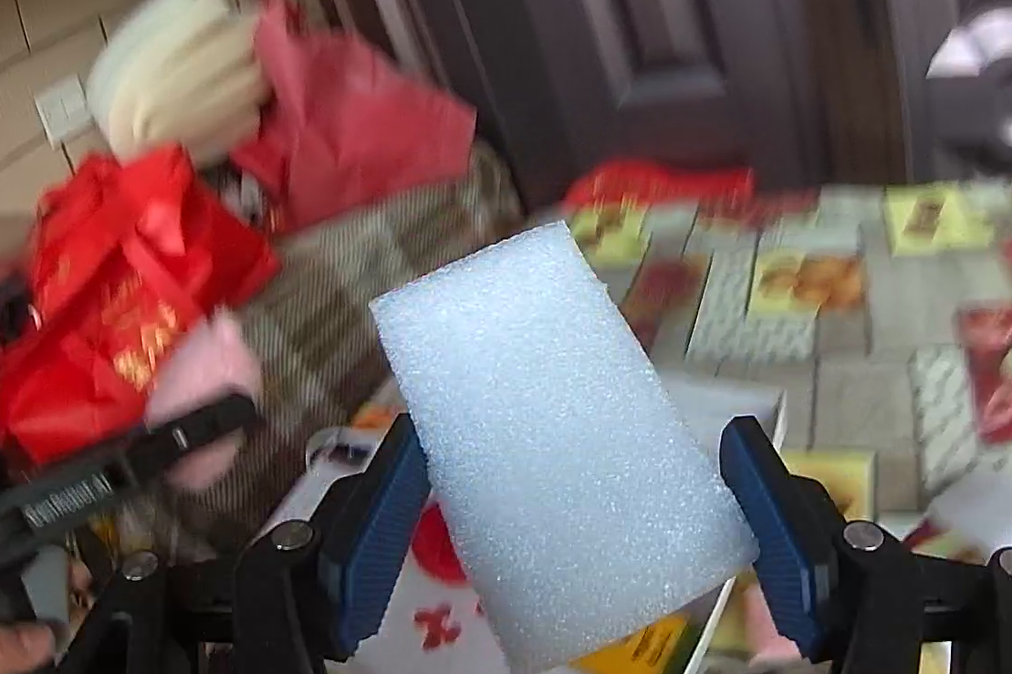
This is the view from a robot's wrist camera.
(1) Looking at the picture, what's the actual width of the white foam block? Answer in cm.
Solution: 4.7
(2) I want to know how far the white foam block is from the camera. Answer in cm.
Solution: 9.9
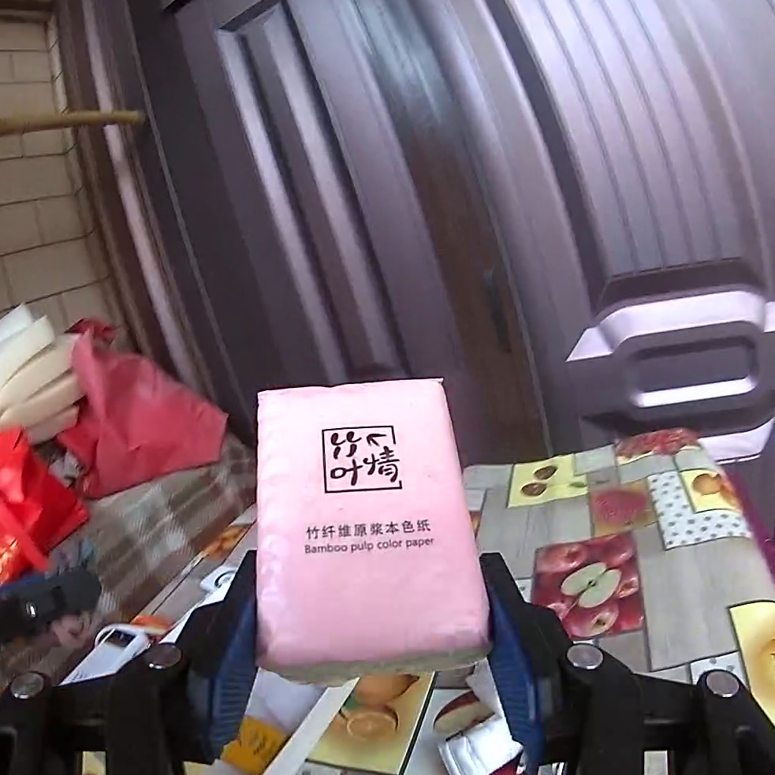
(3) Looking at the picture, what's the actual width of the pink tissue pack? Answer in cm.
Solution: 4.6
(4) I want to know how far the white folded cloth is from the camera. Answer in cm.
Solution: 30.2
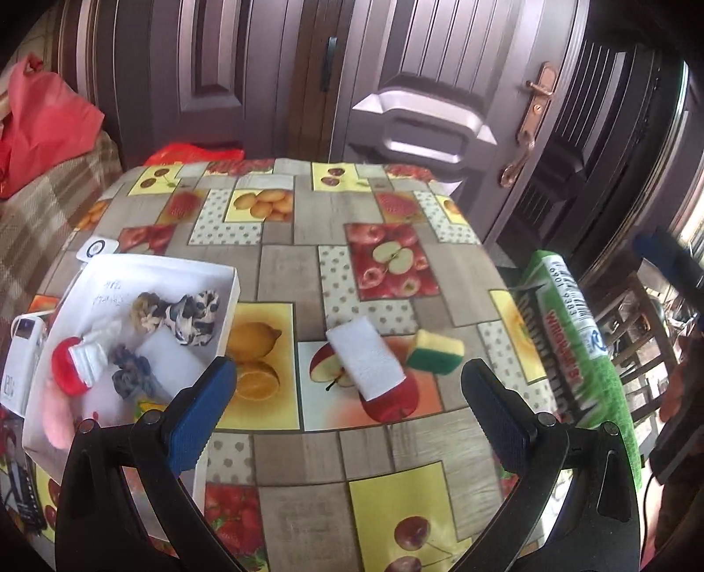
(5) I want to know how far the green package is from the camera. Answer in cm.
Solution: 40.3
